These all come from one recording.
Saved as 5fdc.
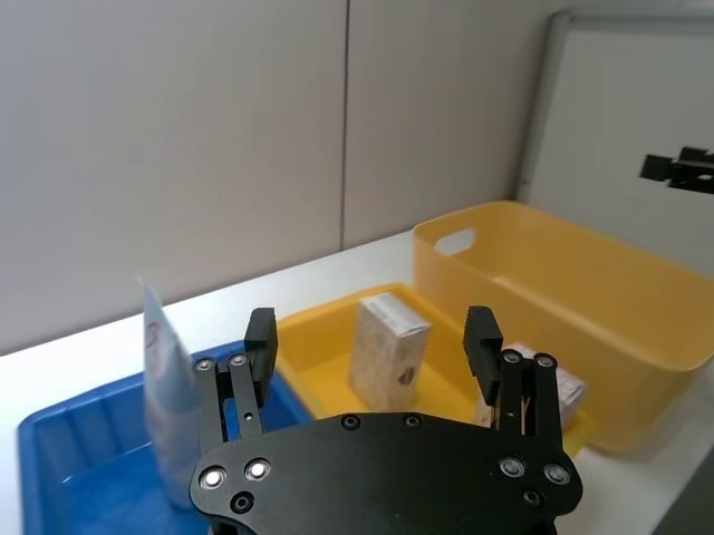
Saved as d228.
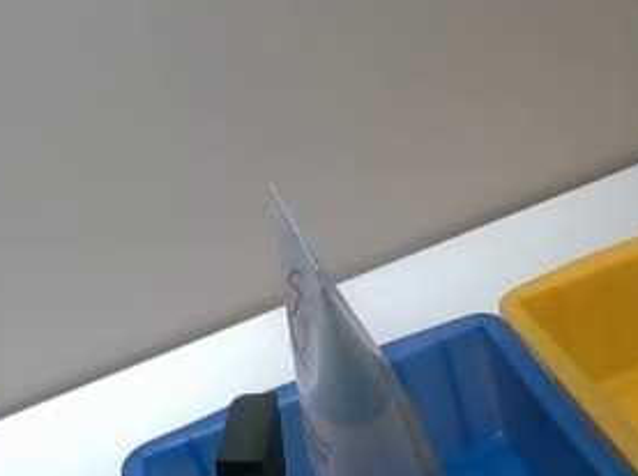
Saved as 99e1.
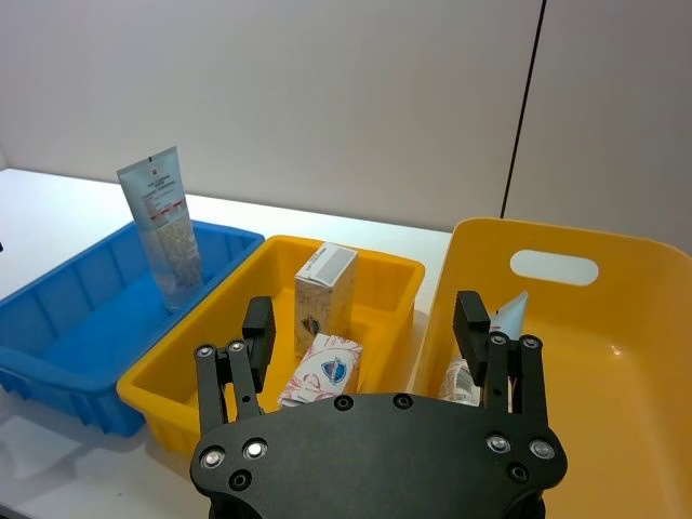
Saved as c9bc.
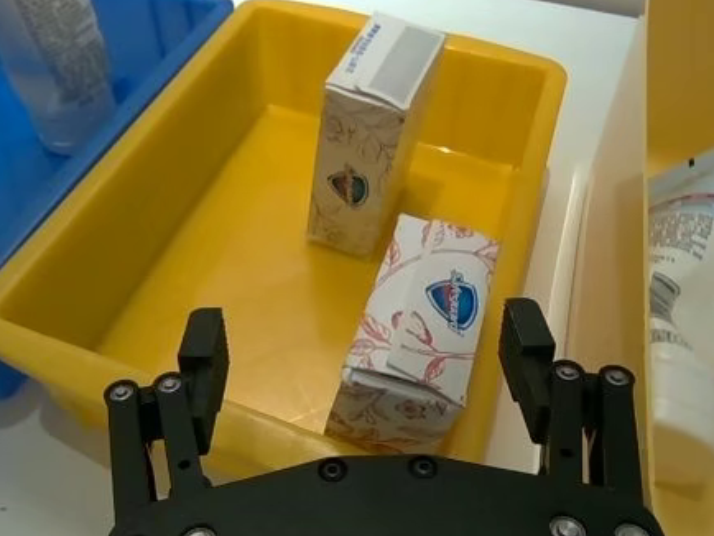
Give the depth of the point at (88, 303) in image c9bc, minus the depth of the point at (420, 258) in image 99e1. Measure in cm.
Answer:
-29.2 centimeters.
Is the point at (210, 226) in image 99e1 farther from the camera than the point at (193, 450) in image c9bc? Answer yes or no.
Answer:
Yes.
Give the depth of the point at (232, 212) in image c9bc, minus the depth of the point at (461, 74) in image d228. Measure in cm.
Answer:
-22.5 centimeters.
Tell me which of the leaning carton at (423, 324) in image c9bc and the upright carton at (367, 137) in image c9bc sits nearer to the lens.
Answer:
The leaning carton.
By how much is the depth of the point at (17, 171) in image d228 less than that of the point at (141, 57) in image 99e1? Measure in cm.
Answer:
11.6 centimeters.
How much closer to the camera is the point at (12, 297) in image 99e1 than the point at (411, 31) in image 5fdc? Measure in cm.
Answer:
17.4 centimeters.
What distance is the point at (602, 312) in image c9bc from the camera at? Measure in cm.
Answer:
23.9 centimeters.
